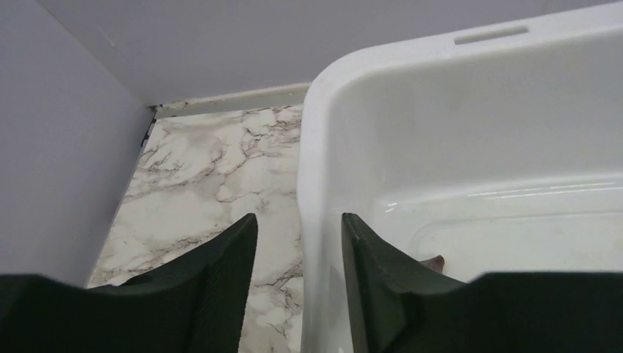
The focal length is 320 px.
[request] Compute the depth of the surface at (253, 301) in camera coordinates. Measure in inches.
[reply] 11.3 in
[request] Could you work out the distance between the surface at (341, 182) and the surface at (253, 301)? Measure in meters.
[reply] 0.156 m
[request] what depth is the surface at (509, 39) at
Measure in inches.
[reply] 6.8 in
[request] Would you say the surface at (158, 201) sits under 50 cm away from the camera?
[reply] yep
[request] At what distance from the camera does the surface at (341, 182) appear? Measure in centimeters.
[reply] 20.0 cm
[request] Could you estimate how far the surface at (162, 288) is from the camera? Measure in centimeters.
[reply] 6.3 cm
